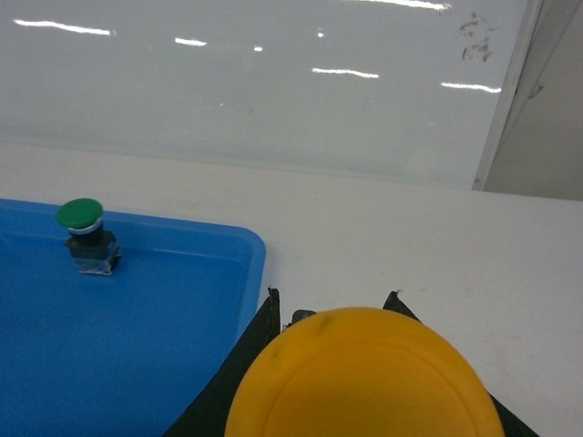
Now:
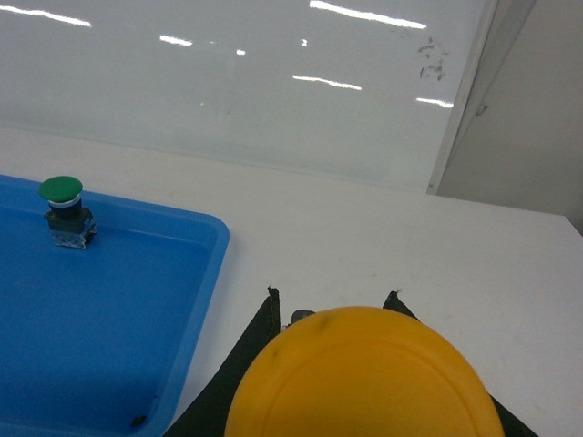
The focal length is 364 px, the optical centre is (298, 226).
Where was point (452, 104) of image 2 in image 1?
[500, 87]
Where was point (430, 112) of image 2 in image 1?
[474, 99]
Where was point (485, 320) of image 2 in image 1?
[563, 330]
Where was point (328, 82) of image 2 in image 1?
[357, 73]
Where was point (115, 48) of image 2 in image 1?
[127, 54]
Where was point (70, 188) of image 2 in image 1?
[90, 212]
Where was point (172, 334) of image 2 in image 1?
[213, 370]
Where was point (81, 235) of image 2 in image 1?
[106, 261]
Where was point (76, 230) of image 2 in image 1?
[100, 256]
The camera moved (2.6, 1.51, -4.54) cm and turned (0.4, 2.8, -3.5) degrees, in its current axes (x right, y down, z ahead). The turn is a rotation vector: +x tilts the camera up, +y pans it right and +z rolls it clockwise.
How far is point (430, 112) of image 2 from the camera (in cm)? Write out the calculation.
In image 1: (474, 99)
Lens distortion: small
With the camera's turn undone = (474, 99) rotated by (-0.4, -2.8, 3.5) degrees = (459, 115)
Shift in x = 459 - 430 = 29 px
Pixels from centre = 459 - 298 = 161 px
Depth = (focal length * move right - pixels from centre * move ahead) / shift = (364 * 2.6 - 161 * (-4.54)) / 29 = (946.4 - (-730.94)) / 29 = 1677.34 / 29 = 57.8 cm
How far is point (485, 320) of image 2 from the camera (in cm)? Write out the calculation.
In image 1: (563, 330)
Lens distortion: small
With the camera's turn undone = (563, 330) rotated by (-0.4, -2.8, 3.5) degrees = (531, 344)
Shift in x = 531 - 485 = 46 px
Pixels from centre = 531 - 298 = 233 px
Depth = (focal length * move right - pixels from centre * move ahead) / shift = (364 * 2.6 - 233 * (-4.54)) / 46 = (946.4 - (-1057.82)) / 46 = 2004.22 / 46 = 43.6 cm
